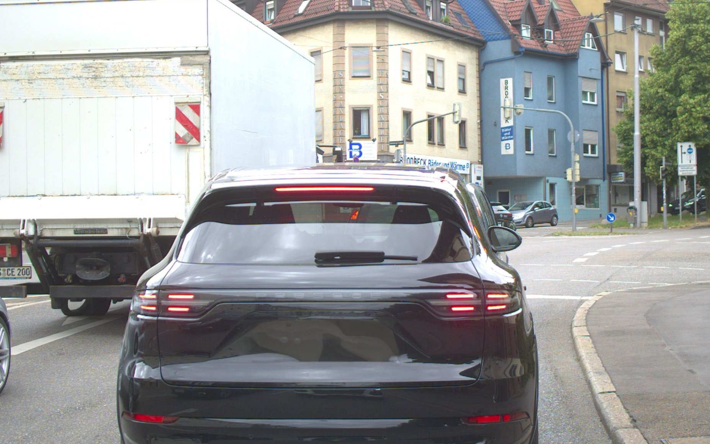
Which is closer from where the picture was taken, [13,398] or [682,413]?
[682,413]

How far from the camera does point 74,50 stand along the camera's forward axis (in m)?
13.4

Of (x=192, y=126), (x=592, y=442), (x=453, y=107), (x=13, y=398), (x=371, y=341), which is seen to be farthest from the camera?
(x=453, y=107)

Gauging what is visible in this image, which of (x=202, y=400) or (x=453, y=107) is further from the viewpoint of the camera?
(x=453, y=107)

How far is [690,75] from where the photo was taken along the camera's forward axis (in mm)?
64826

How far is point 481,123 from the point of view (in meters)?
77.7

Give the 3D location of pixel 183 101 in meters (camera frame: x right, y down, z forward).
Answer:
(-1.72, -1.20, 13.17)

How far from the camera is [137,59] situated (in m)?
13.3

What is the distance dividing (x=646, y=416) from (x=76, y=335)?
23.6 ft

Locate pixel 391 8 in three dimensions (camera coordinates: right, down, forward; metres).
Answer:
(1.89, -11.14, 68.76)

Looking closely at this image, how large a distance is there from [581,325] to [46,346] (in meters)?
5.61

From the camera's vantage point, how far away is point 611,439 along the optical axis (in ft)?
26.4

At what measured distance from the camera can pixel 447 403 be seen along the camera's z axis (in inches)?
219

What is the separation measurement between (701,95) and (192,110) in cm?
5390

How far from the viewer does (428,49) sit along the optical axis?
72.1m

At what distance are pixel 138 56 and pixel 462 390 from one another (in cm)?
849

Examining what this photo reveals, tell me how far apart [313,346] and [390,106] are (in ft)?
209

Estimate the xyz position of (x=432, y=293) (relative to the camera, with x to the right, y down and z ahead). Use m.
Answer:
(0.33, 0.30, 5.52)

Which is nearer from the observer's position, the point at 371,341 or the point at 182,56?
the point at 371,341

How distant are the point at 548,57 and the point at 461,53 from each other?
6886 mm

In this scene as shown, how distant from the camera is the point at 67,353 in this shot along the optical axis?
12264mm

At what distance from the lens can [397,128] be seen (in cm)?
6901

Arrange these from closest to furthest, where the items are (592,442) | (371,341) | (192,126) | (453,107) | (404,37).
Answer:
(371,341)
(592,442)
(192,126)
(404,37)
(453,107)
